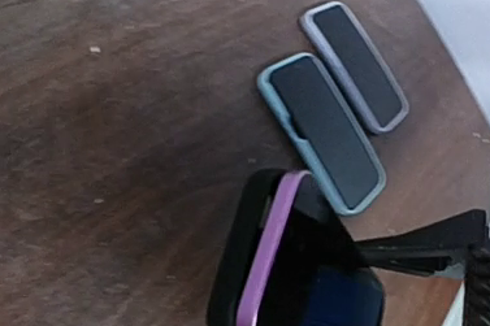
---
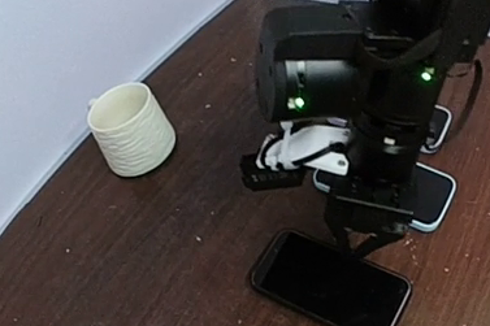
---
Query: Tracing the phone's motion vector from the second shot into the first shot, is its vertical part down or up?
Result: up
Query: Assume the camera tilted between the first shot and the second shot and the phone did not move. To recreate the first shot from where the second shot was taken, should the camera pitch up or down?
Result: down
